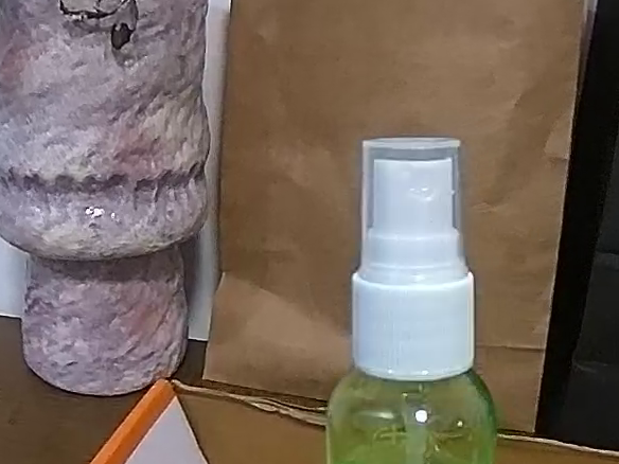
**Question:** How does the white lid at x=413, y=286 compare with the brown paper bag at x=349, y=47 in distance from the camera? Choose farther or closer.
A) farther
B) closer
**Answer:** B) closer

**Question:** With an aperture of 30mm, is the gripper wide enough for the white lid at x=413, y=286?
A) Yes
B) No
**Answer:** A) Yes

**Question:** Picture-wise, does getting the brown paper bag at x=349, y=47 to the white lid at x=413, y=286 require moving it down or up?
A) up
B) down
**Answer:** B) down

